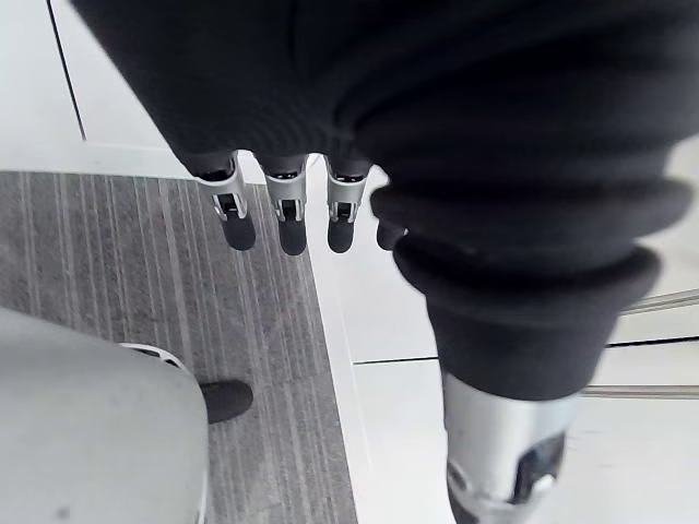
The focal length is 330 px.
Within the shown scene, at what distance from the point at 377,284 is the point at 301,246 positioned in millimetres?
362

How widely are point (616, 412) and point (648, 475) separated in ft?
0.162

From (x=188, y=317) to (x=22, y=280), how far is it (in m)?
0.241

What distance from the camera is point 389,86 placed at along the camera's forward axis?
0.050m

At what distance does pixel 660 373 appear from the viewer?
23.2cm

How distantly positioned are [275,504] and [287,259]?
457mm

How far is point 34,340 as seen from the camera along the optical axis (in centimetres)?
14.8

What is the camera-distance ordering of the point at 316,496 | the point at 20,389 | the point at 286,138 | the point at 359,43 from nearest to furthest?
the point at 359,43 → the point at 286,138 → the point at 20,389 → the point at 316,496

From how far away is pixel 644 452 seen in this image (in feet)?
0.830

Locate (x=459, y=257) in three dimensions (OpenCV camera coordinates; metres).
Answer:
(0.018, -0.002, 0.061)

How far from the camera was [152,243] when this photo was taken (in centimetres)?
59.8

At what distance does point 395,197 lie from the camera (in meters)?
0.064

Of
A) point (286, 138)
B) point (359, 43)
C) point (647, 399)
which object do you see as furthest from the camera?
point (647, 399)

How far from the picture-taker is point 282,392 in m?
0.643

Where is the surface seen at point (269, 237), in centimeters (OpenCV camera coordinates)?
(-19.0, -6.7, 69.5)

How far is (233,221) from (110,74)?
1.350ft

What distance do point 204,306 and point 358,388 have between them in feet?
1.067

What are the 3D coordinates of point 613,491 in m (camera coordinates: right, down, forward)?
(0.215, 0.189, 0.277)

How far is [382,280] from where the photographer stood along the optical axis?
533 mm

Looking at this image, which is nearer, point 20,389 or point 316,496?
point 20,389

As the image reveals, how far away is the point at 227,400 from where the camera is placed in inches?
22.86

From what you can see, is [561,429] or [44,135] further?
[44,135]

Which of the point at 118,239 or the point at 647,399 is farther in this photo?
the point at 118,239
